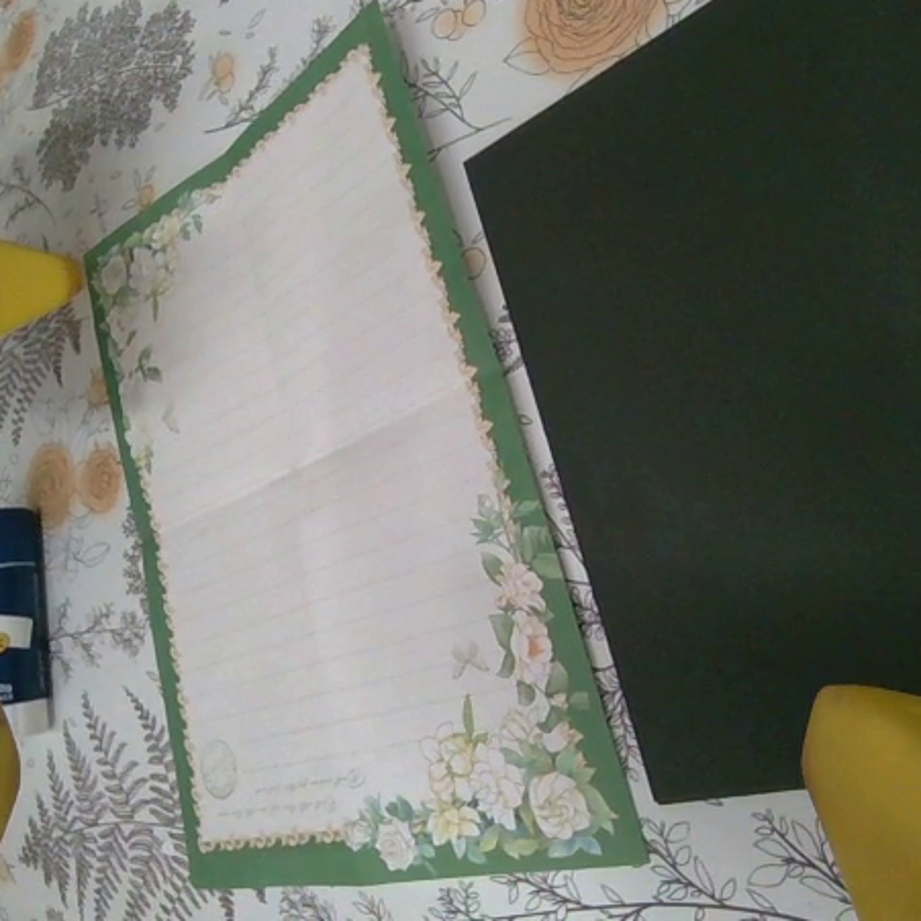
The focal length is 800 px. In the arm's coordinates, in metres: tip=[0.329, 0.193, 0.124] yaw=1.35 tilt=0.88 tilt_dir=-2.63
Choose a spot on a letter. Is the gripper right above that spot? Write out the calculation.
Letter: pixel (337, 495)
Spot straight below the gripper: (713, 650)
Gap right in the picture ≈ -0.111 m
Gap up in the picture ≈ 0.042 m
Picture right, in the arm's axes = (cos(yaw), sin(yaw)) = (cos(1.35), sin(1.35)) = (0.219, 0.976)
Picture up, in the arm's axes = (-sin(yaw), cos(yaw)) = (-0.976, 0.219)
Move = gap right × picture right + gap up × picture up = -0.111 × (0.219, 0.976) + 0.042 × (-0.976, 0.219) = (-0.065, -0.099) m
Goal = tip + move = (0.329, 0.193) + (-0.065, -0.099) = (0.264, 0.094) m
Distance to move = √((-0.065)² + (-0.099)²) = 0.118 m
Lined up (within 0.02 m)? 0.118 ≥ 0.02, so no
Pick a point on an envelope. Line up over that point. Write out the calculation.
Envelope: pixel (785, 350)
Spot straight below the gripper: (713, 650)
Gap right in the picture ≈ 0.020 m
Gap up in the picture ≈ 0.064 m
Picture right, in the arm's axes = (cos(yaw), sin(yaw)) = (cos(1.35), sin(1.35)) = (0.219, 0.976)
Picture up, in the arm's axes = (-sin(yaw), cos(yaw)) = (-0.976, 0.219)
Move = gap right × picture right + gap up × picture up = 0.020 × (0.219, 0.976) + 0.064 × (-0.976, 0.219) = (-0.058, 0.034) m
Goal = tip + move = (0.329, 0.193) + (-0.058, 0.034) = (0.271, 0.227) m
Distance to move = √((-0.058)² + 0.034²) = 0.067 m
Lined up before moving (within 0.02 m)? 0.067 ≥ 0.02, so no
